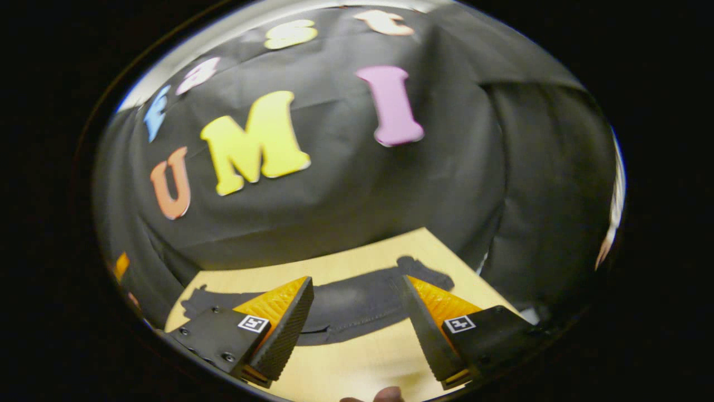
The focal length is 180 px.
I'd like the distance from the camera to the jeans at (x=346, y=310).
0.338 m.
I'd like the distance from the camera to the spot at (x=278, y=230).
0.542 m.
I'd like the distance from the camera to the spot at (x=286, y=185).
0.496 m.
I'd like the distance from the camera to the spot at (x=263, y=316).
0.069 m.
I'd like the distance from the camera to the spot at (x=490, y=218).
0.627 m.
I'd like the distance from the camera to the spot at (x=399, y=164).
0.530 m.
